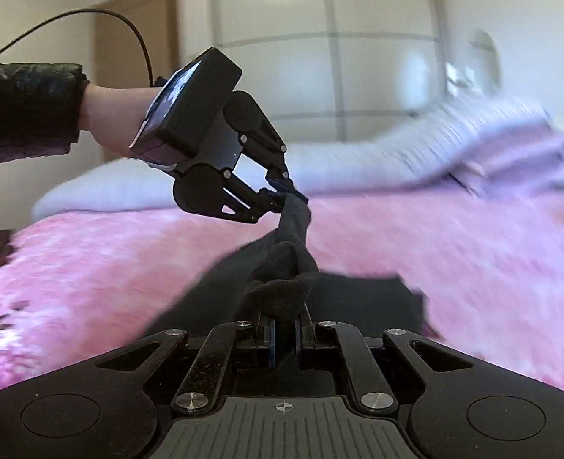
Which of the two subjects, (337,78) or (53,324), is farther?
(337,78)

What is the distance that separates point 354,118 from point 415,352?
2.250 metres

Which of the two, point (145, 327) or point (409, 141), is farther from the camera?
point (409, 141)

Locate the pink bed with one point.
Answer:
(432, 245)

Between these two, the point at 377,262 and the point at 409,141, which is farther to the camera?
the point at 409,141

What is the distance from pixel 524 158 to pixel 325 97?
5.403ft

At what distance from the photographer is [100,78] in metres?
2.162

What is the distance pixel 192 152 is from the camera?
0.212 metres

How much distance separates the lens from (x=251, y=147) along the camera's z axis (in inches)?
11.20

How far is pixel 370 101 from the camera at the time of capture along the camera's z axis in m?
2.062

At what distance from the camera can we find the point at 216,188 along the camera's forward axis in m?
0.285

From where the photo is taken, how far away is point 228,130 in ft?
0.878

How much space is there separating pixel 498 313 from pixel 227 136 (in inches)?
14.75

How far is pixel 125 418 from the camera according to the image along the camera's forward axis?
0.046m

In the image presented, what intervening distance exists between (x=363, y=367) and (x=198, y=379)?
0.039 meters

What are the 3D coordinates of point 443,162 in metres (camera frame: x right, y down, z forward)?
(0.471, -0.197, 0.816)

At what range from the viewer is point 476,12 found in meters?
1.424

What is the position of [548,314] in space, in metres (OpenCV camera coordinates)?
(0.342, 0.108, 0.283)
